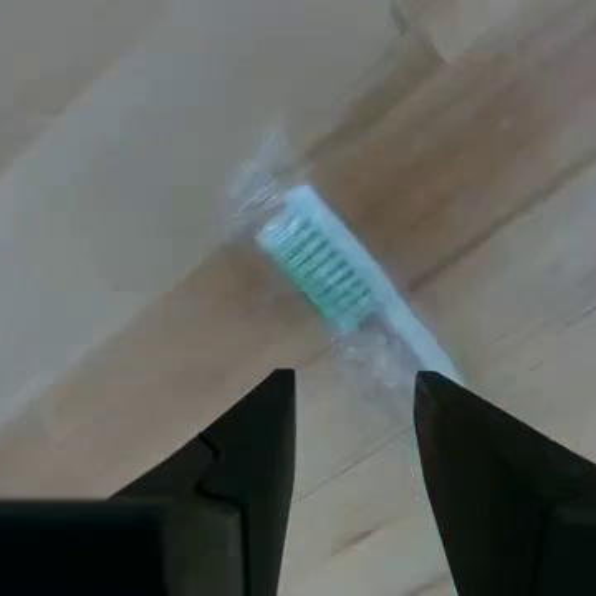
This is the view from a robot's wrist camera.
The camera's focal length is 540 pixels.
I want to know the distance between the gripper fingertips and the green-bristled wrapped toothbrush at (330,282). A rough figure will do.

Estimated at 3 centimeters.

